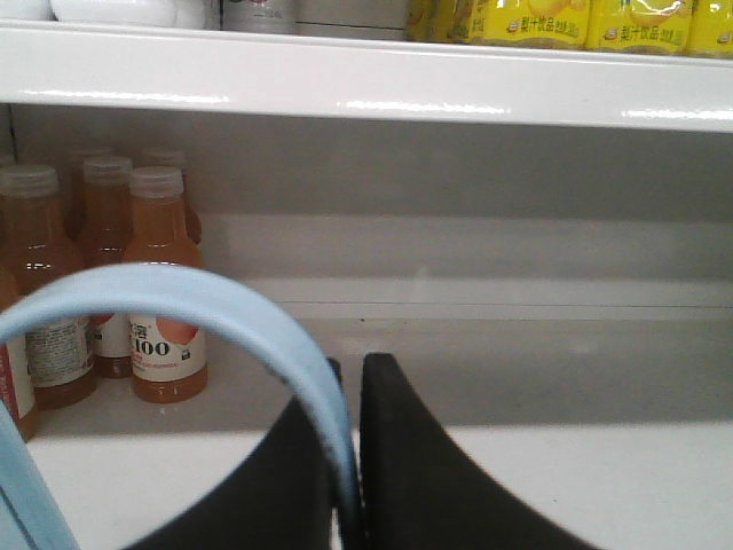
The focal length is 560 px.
Q: Work out which of pixel <727, 344> and the basket handle seen at <196, 303> is closer to the camera.
A: The basket handle seen at <196, 303> is closer.
Q: From the camera's point of view, is pixel <655, 359> or pixel <448, 524> farther away?
A: That would be pixel <655, 359>.
Q: Does pixel <87, 379> lie beyond 300 millimeters of the camera? True or false?
A: True
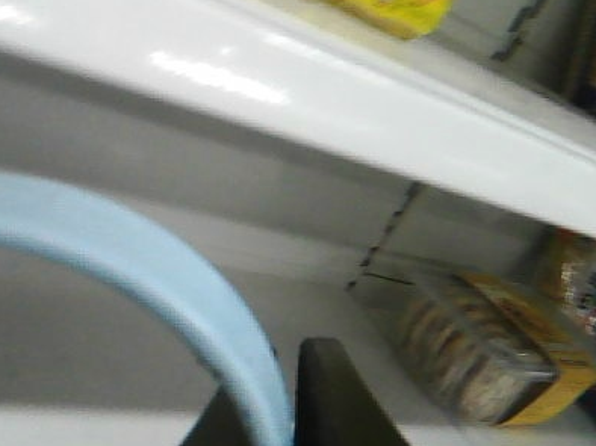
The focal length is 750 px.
Q: Work out which of pixel <259, 82> and pixel <61, 387> is closer to the camera.
A: Pixel <259, 82> is closer.
Q: From the camera's point of view, is pixel <59, 34> or pixel <338, 176> farther away?
A: That would be pixel <338, 176>.
Q: Does pixel <242, 80> lie beyond 90 millimeters of the camera? True or false?
A: True
